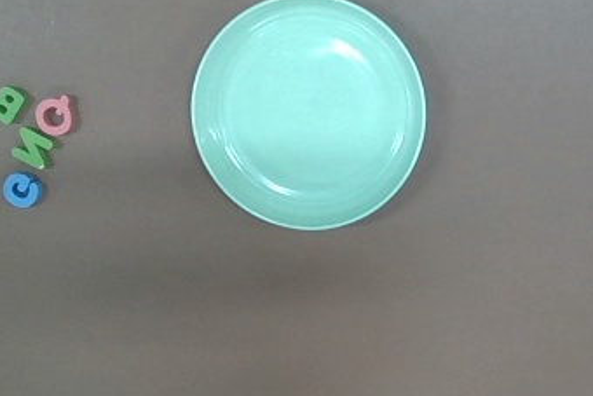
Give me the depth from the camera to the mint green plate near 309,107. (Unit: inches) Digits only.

23.2

